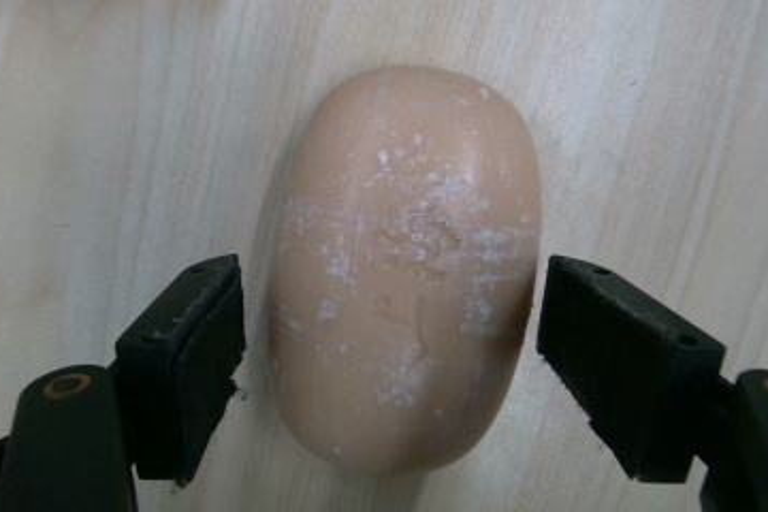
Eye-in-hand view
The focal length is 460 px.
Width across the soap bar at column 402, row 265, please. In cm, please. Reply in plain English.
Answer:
Edge to edge, the soap bar at column 402, row 265 spans 4.7cm.
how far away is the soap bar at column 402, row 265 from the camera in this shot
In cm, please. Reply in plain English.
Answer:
The distance from the camera to the soap bar at column 402, row 265 is 7.8cm.
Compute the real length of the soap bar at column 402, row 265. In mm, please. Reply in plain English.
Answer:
Physically, the soap bar at column 402, row 265 is about 82mm in length.
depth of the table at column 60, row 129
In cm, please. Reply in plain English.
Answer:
The camera is separated from the table at column 60, row 129 by 11.6cm.
